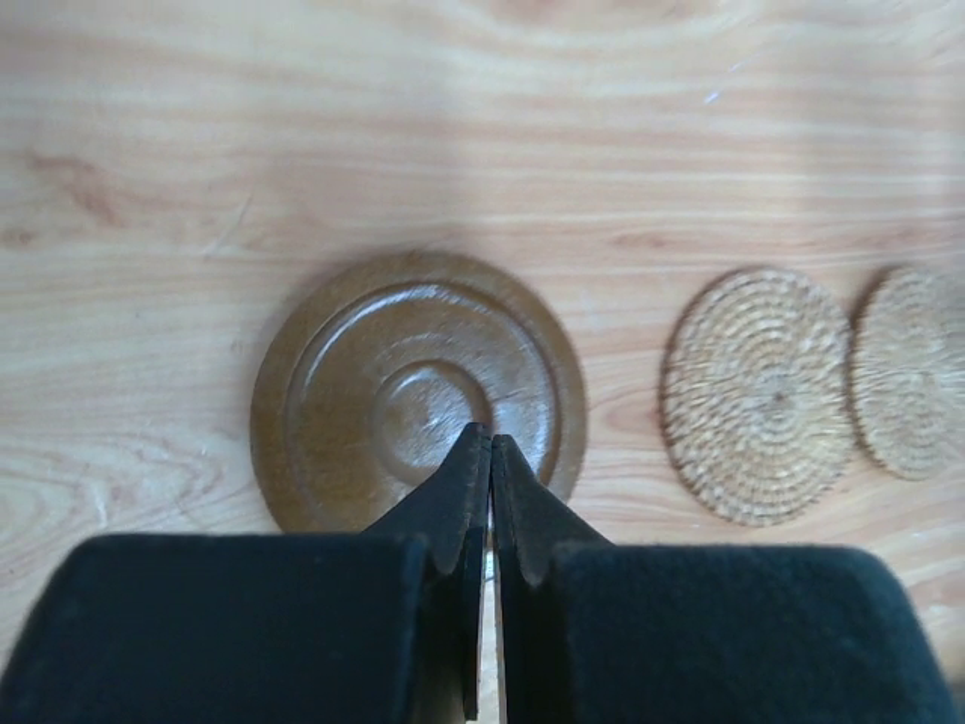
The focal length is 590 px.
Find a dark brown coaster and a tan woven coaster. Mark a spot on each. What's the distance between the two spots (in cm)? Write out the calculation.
Dark brown coaster: pixel (416, 346), depth ≈ 18.6 cm
Tan woven coaster: pixel (759, 433), depth ≈ 24.0 cm
Difference in the image plane ≈ 13.7 cm
Depth difference = 24.0 − 18.6 = 5.4 cm
Total distance = √(difference in the image plane² + depth difference²) = √(13.7² + 5.4²) = 14.7 cm
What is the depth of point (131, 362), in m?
0.165
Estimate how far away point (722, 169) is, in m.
0.239
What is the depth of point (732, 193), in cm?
24.1
